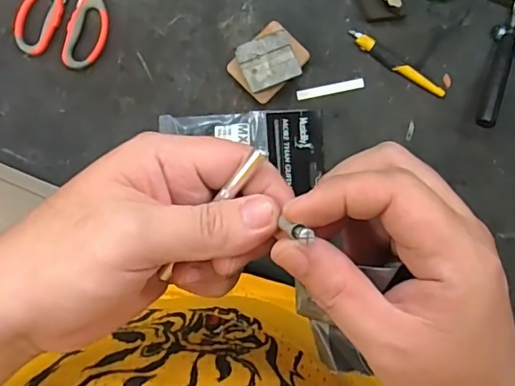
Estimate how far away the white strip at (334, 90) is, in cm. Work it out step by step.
Opposite edges: (296, 96), (364, 82)
Real size across the view ~ 8.2 cm
Size in the image = sqrt((364 - 296)**2 + (96 - 82)**2) = 69 px
Focal length ~ 510 px
Distance from the camera = focal length * real size / size in the image = 510 * 8.2 / 69 = 60.6 cm
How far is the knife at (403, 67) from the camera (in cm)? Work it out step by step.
Opposite edges: (348, 30), (442, 97)
Real size across the view ~ 13.6 cm
Size in the image = sqrt((442 - 348)**2 + (97 - 30)**2) = 115 px
Distance from the camera = focal length * real size / size in the image = 510 * 13.6 / 115 = 60.3 cm
